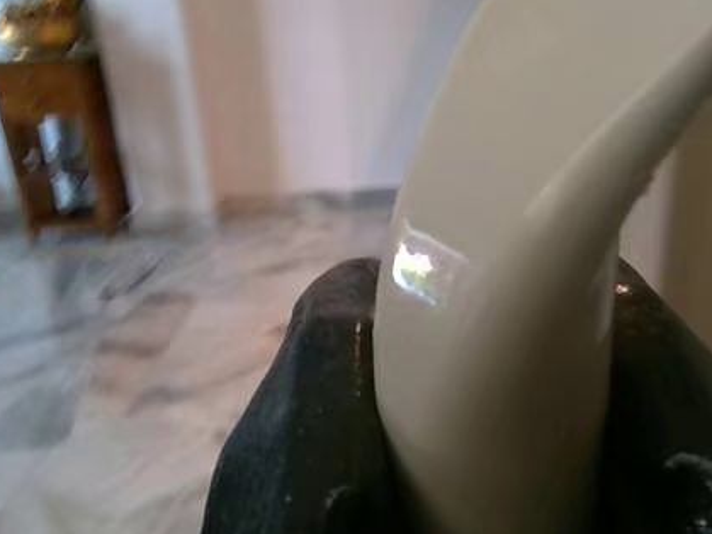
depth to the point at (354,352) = 6.5 centimetres
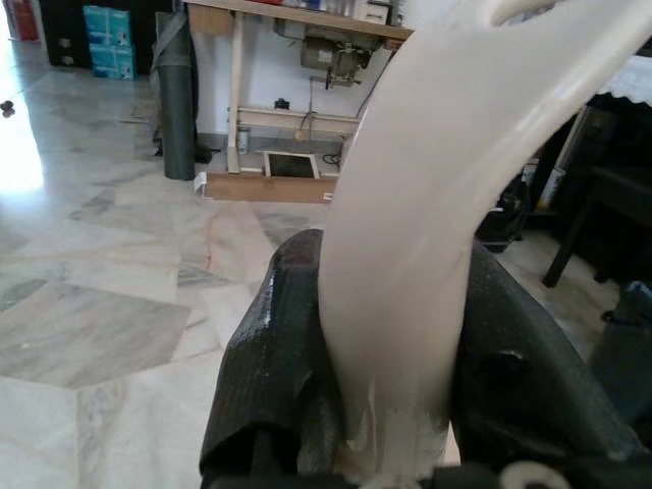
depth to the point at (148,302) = 103.9 centimetres
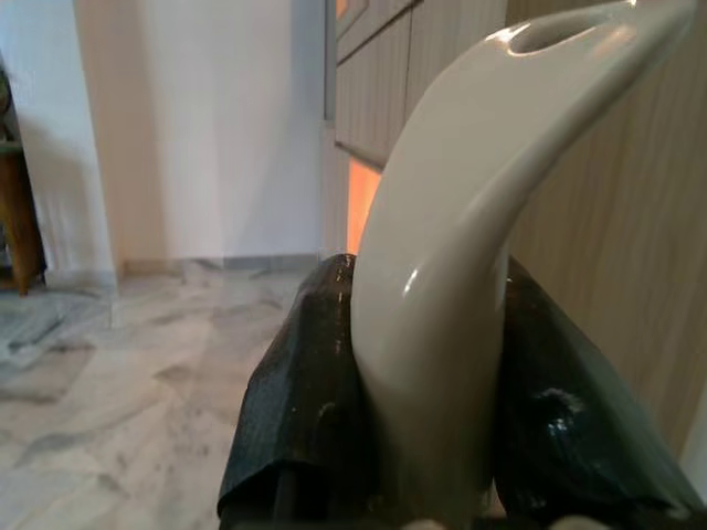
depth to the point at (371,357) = 6.1 centimetres
